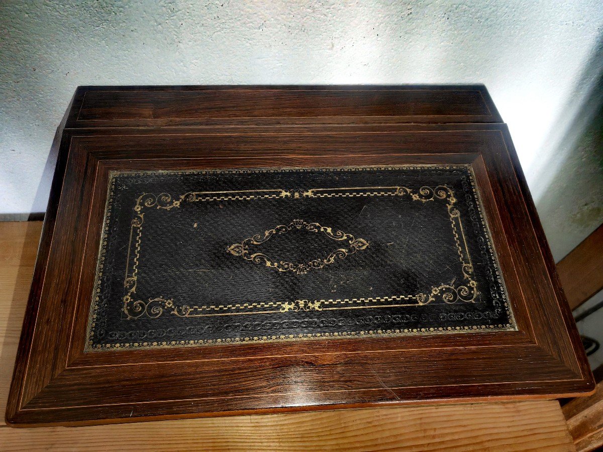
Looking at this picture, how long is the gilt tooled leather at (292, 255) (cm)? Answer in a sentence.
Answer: Taking its longest dimension, the gilt tooled leather at (292, 255) measures about 30.2 cm.
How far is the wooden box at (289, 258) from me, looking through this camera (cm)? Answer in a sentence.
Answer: The range from the camera to the wooden box at (289, 258) is 36.5 cm.
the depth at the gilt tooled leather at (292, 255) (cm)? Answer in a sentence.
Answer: The photo places the gilt tooled leather at (292, 255) at a depth of 36.6 cm.
